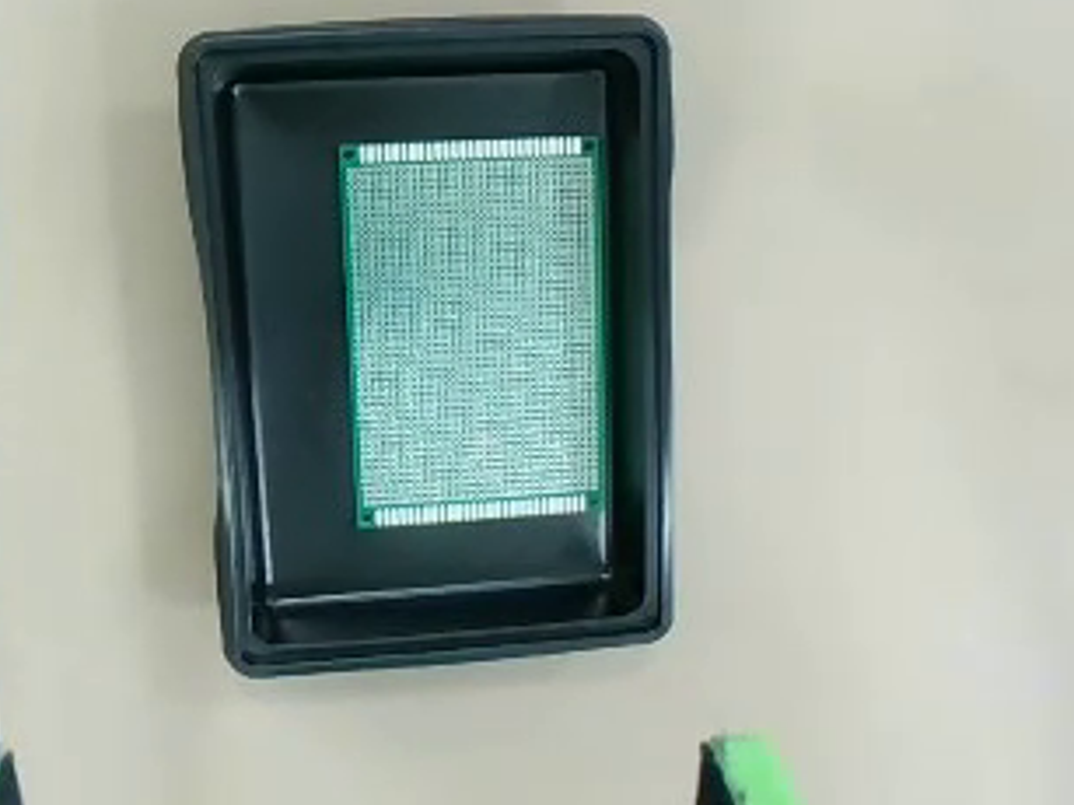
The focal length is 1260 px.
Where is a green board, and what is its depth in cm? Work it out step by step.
Position in the image: (474, 239)
Opposite edges: (470, 143), (484, 521)
Span in pixels = sqrt((484 - 470)^2 + (521 - 143)^2) = 378 px
Actual span ≈ 11.9 cm
Distance from the camera = focal length * actual span / span in pixels = 1260 * 11.9 / 378 = 39.7 cm
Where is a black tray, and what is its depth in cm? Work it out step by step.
Position in the image: (327, 589)
Opposite edges: (420, 23), (460, 659)
Span in pixels = sqrt((460 - 420)^2 + (659 - 23)^2) = 637 px
Actual span ≈ 18.9 cm
Distance from the camera = focal length * actual span / span in pixels = 1260 * 18.9 / 637 = 37.4 cm
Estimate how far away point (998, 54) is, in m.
0.386
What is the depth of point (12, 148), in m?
0.369
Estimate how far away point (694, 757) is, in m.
0.426
